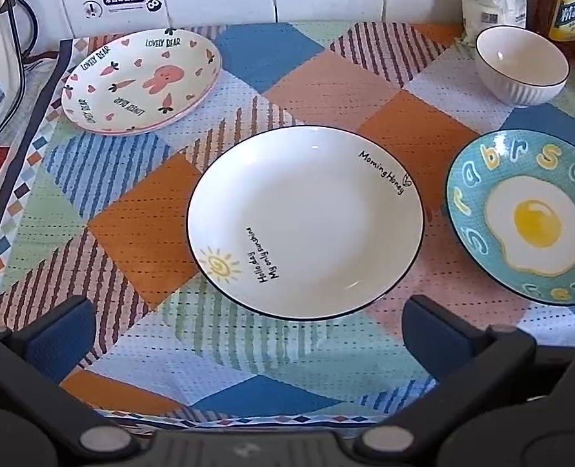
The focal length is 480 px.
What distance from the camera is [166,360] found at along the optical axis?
1.358 ft

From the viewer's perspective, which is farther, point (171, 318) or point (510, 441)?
point (171, 318)

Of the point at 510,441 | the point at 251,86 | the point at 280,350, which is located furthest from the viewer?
the point at 251,86

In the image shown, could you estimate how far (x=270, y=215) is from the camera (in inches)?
18.94

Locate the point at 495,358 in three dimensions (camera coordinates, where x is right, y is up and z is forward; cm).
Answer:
(4.1, -2.5, 8.7)

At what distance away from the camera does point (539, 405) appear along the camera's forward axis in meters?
0.069

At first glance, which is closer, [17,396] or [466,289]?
[17,396]

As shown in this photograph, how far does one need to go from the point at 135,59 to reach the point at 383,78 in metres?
0.335

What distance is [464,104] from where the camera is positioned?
1.837 feet

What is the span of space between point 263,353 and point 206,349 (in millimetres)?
50

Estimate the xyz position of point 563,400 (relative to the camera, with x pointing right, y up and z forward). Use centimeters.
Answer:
(4.7, -2.8, 6.9)

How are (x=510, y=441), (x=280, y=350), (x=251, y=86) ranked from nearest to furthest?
1. (x=510, y=441)
2. (x=280, y=350)
3. (x=251, y=86)

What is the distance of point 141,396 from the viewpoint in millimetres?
424

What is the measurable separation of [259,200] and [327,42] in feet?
0.939

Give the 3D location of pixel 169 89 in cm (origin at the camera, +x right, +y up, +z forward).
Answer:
(-14.9, 18.4, 58.9)

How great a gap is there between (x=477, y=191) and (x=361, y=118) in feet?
0.532

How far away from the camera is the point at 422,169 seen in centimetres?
50.6

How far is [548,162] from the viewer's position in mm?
484

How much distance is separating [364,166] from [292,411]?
25.2cm

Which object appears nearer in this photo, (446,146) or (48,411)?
(48,411)

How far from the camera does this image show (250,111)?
22.00 inches

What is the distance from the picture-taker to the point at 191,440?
6.3 centimetres

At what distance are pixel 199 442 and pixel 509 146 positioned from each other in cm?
51.5
